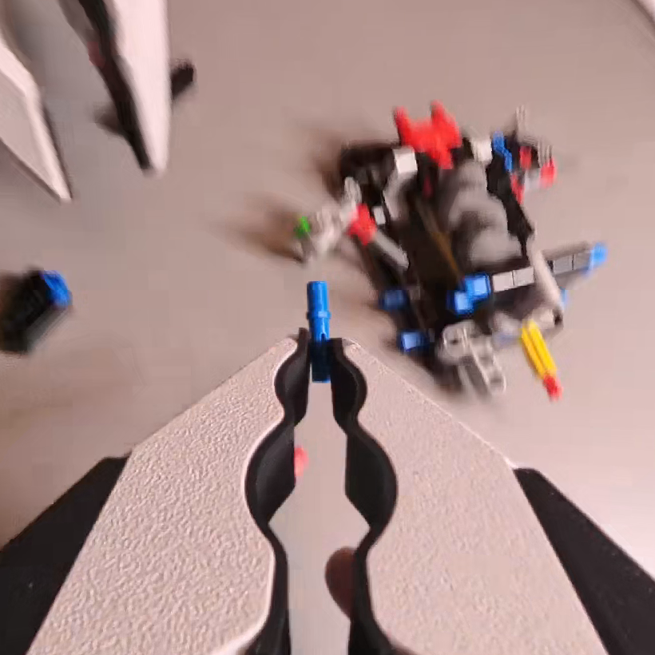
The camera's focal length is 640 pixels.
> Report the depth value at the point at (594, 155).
about 293 millimetres
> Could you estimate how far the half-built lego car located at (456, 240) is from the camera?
about 223 millimetres
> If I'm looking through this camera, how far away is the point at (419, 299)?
about 224 millimetres
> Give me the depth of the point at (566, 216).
about 272 millimetres
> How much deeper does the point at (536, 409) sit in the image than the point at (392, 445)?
about 126 millimetres
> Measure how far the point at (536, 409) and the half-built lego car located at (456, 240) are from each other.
about 65 millimetres
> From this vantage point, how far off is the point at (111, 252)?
about 212 millimetres
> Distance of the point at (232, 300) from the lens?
about 214 millimetres
